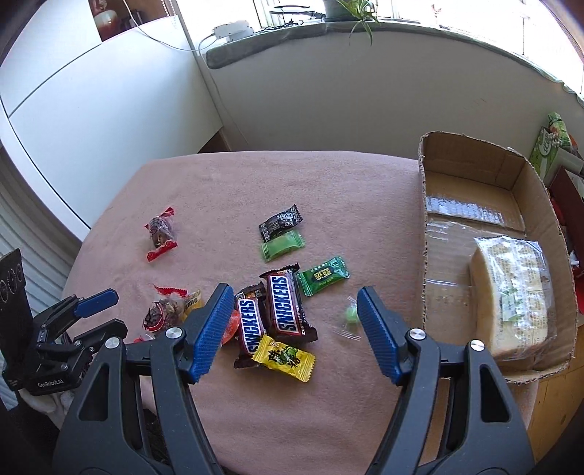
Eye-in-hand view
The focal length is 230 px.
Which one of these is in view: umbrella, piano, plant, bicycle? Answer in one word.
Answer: Plant
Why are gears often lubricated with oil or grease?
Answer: Lubrication reduces friction and wear between the gear teeth.
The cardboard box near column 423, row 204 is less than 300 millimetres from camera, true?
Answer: yes
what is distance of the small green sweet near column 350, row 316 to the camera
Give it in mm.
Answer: The estimated depth of the small green sweet near column 350, row 316 from the camera is 175 millimetres.
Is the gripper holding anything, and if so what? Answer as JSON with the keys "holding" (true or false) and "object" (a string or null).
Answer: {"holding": false, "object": null}
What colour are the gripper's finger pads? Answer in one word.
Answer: Blue
